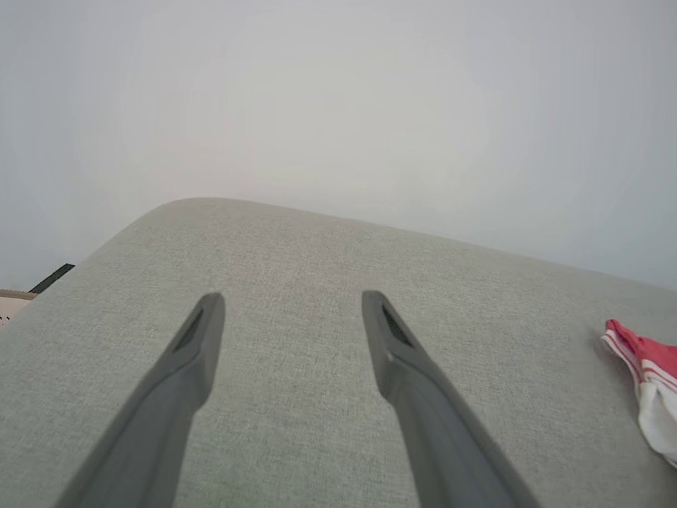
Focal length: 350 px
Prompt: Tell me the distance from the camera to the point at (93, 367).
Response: The point at (93, 367) sits about 204 mm away.

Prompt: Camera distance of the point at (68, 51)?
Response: The point at (68, 51) sits about 460 mm away.

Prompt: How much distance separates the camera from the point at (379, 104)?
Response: Somewhere near 509 mm.

